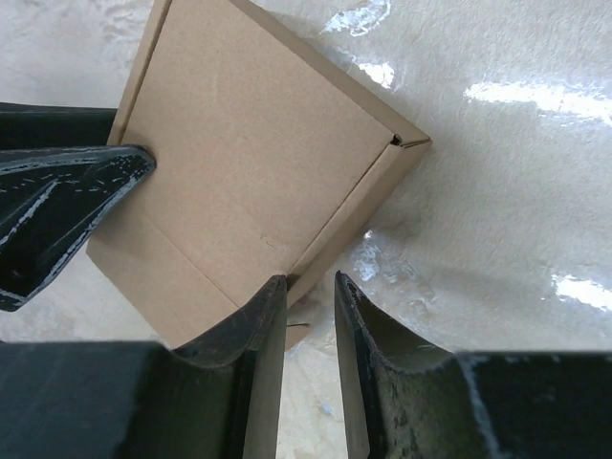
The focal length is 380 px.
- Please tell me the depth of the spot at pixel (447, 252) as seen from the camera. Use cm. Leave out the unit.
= 18.1
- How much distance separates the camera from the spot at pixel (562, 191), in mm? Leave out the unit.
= 154
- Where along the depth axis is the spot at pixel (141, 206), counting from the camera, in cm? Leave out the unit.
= 17.8
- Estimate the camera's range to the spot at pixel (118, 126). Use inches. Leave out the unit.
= 6.6
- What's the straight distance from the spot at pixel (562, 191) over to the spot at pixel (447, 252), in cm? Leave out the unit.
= 5.4
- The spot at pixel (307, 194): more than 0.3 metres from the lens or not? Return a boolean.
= False
